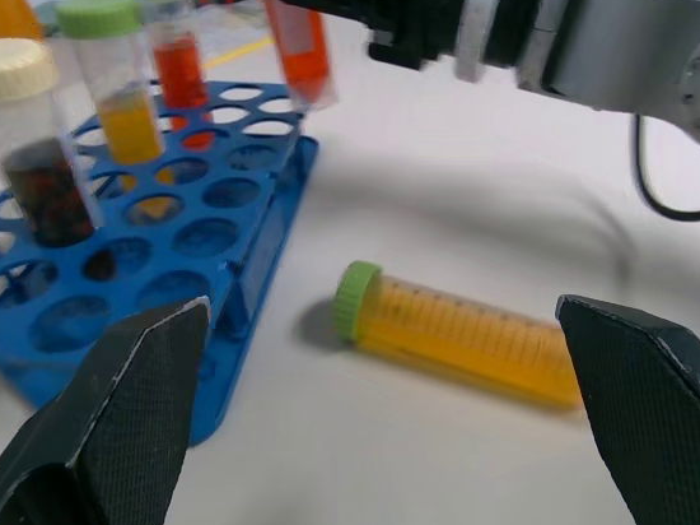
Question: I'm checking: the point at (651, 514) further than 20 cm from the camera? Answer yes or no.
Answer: No.

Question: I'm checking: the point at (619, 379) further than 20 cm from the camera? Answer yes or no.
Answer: No.

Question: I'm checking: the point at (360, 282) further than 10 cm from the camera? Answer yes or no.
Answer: Yes.

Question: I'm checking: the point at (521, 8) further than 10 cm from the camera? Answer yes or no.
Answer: Yes.

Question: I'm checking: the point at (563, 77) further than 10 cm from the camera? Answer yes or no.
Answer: Yes.

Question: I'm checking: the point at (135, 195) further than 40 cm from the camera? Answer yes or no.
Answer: No.

